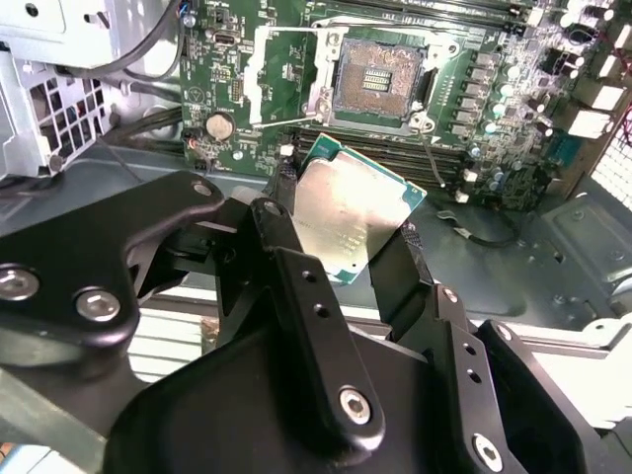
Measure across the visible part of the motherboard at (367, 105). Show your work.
Actual size ≈ 30.5 cm
Edge pixels: (184, 105), (616, 105)
Size in pixels = 616 - 184 = 432 px
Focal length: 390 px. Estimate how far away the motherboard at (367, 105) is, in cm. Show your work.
Depth = focal length * actual size / size in pixels = 390 * 30.5 / 432 = 27.5 cm
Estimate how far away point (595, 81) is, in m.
0.262
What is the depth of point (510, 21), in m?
0.254
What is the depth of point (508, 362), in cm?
10.5
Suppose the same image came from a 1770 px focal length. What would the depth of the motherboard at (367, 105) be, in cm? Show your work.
Depth = focal length * actual size / size in pixels = 1770 * 30.5 / 432 = 125.0 cm
